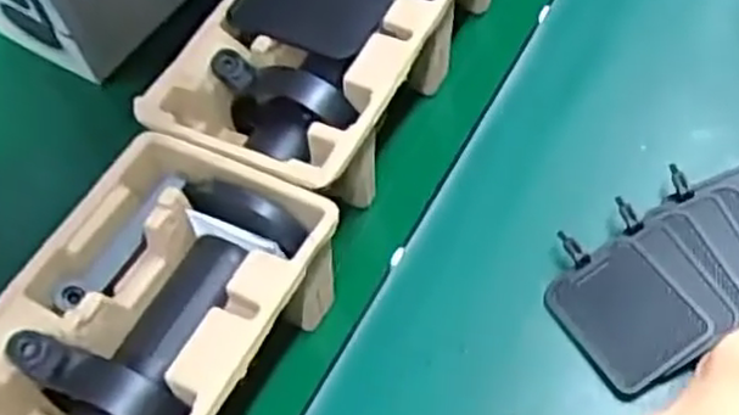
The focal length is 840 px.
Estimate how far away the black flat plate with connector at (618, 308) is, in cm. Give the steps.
Edge pixels: (594, 256), (685, 366)
True span: about 10.0 cm
Span in the image = sqrt((685 - 594)^2 + (366 - 256)^2) = 143 px
Distance from the camera = focal length * true span / span in the image = 840 * 10.0 / 143 = 58.7 cm
